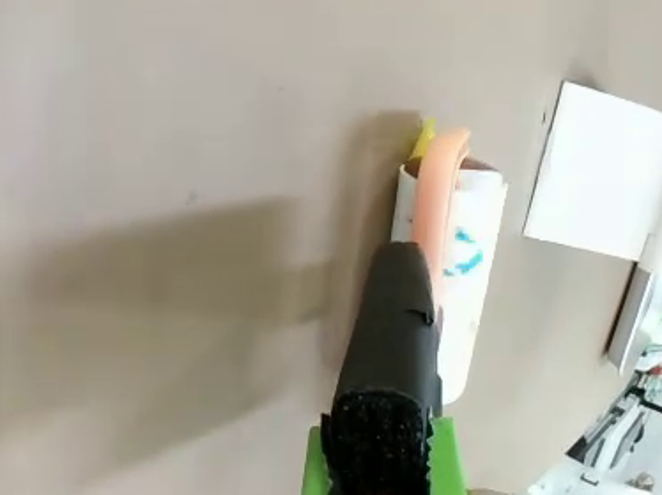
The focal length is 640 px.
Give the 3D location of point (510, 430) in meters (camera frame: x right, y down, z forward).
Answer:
(0.162, 0.165, 0.544)

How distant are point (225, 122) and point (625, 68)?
40.5 centimetres

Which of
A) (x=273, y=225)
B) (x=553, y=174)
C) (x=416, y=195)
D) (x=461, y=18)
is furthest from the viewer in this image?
(x=553, y=174)

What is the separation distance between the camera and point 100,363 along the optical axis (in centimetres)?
17.6

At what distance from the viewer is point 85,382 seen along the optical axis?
0.570ft

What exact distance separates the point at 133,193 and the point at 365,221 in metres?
0.113

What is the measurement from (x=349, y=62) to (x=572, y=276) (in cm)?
38.7

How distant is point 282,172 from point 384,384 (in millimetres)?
104

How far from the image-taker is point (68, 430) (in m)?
0.173

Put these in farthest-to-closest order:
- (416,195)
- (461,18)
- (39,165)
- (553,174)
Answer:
1. (553,174)
2. (461,18)
3. (416,195)
4. (39,165)

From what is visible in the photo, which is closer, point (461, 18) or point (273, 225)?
point (273, 225)

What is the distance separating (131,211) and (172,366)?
0.187ft

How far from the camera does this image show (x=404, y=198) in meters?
0.261

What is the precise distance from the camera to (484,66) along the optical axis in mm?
291

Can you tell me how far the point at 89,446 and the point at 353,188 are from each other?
0.134 meters

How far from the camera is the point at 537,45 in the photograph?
1.074 feet

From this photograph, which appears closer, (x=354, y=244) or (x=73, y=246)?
(x=73, y=246)

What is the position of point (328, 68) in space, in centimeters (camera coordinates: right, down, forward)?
(-0.1, -6.1, 21.1)

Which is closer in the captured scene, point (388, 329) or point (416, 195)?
point (388, 329)

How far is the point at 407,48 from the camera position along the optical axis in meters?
0.241

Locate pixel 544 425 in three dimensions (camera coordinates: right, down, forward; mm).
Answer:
(233, 193, 652)

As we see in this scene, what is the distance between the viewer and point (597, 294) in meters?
0.639

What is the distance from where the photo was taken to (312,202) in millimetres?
229
